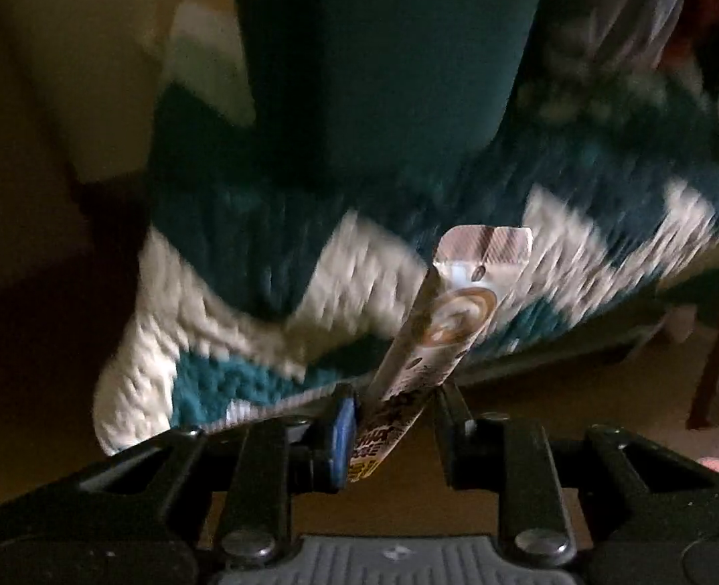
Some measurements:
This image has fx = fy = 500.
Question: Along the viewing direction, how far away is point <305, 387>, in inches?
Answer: Seen from the camera, point <305, 387> lies at a depth of 17.3 in.

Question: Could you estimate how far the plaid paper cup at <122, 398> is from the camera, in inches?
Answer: This image doesn't seem to have a plaid paper cup in it.

